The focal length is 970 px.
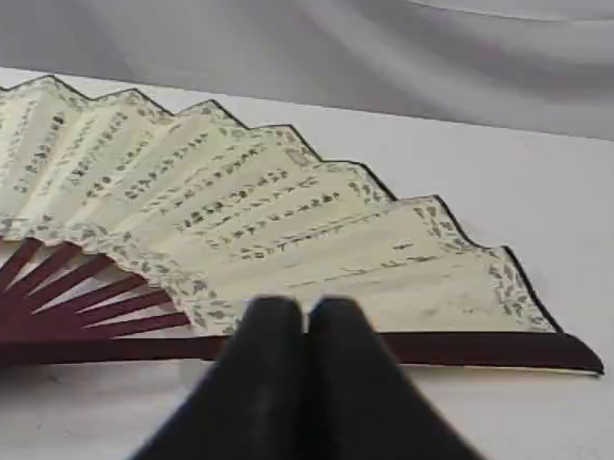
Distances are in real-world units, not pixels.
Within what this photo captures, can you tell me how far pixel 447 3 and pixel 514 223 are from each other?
980 millimetres

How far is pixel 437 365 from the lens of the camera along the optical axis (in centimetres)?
46.4

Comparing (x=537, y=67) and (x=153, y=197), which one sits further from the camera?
(x=537, y=67)

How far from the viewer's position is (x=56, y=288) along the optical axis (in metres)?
0.452

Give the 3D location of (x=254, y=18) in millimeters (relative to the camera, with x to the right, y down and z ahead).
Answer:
(-82, -330, 1487)

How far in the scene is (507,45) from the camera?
1.554m

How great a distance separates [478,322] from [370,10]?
1074 mm

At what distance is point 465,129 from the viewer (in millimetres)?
700

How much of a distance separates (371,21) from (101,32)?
42.2 centimetres

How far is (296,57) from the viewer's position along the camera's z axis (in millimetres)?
1532

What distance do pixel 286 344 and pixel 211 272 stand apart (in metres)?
0.399

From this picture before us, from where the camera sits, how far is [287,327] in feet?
0.347

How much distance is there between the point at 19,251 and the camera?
18.95 inches

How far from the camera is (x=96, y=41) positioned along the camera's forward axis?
1.485 m

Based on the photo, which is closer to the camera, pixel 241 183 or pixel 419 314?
pixel 419 314

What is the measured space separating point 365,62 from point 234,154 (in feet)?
3.215

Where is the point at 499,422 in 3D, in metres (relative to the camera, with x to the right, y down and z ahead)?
(0.085, 0.084, 0.441)

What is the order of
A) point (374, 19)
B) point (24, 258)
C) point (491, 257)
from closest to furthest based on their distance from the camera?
point (24, 258) → point (491, 257) → point (374, 19)

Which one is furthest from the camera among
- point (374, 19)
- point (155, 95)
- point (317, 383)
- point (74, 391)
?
point (374, 19)

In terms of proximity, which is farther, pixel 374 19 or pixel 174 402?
pixel 374 19

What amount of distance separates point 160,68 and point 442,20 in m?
0.457

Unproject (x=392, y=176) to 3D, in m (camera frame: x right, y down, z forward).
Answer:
(0.055, -0.034, 0.624)

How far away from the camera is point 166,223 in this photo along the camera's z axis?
20.87 inches
